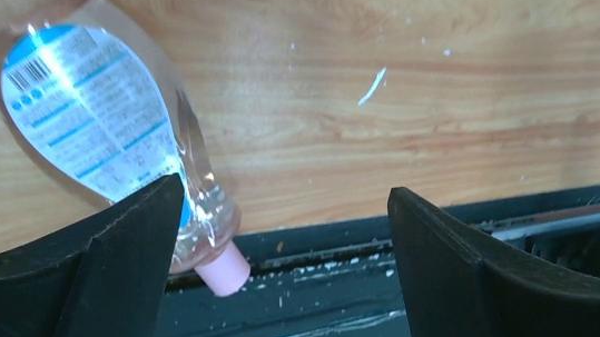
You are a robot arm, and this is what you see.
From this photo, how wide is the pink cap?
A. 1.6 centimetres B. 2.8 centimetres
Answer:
B.
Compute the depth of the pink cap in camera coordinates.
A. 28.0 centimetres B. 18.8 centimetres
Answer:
A.
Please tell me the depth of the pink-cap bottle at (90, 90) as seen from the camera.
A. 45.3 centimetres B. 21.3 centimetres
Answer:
B.
